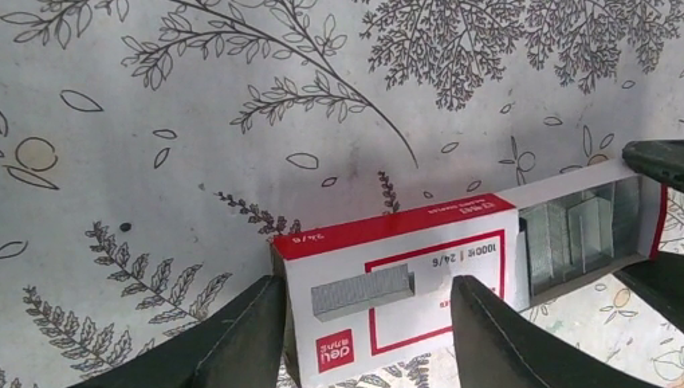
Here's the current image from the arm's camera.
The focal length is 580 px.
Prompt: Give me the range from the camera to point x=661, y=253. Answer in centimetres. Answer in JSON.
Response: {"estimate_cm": 19.2}

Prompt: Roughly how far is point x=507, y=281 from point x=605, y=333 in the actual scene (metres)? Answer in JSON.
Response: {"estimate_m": 0.079}

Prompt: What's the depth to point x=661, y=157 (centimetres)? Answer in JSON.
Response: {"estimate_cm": 16.6}

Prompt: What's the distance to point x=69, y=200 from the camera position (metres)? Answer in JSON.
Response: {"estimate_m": 0.128}

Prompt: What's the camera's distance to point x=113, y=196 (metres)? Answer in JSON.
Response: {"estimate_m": 0.131}

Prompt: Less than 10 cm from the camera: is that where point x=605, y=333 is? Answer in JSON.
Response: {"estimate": false}

